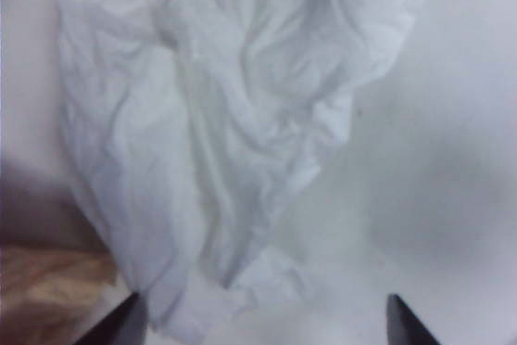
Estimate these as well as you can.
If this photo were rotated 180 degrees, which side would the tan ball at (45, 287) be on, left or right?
right
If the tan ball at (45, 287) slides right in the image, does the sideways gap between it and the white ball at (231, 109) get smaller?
yes
